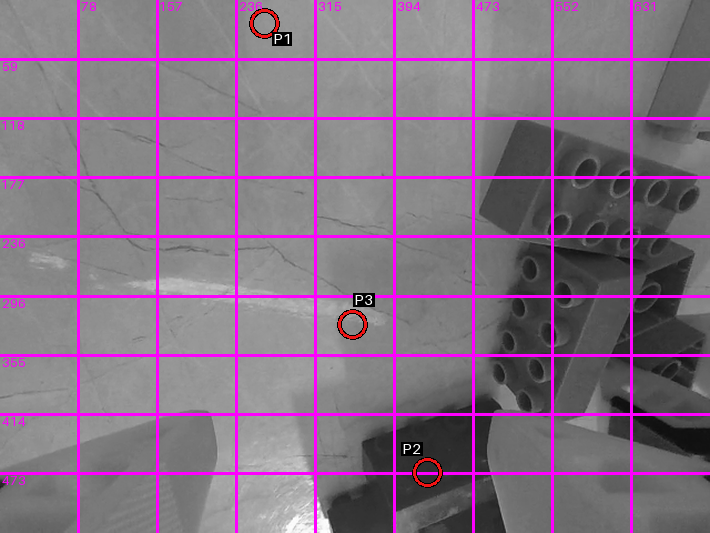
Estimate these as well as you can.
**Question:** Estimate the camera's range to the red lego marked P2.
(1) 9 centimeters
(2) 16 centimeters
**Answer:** 2

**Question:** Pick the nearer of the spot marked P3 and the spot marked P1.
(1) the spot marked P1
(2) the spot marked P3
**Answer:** 1

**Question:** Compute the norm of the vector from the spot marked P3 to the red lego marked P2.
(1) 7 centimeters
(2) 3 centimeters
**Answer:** 1

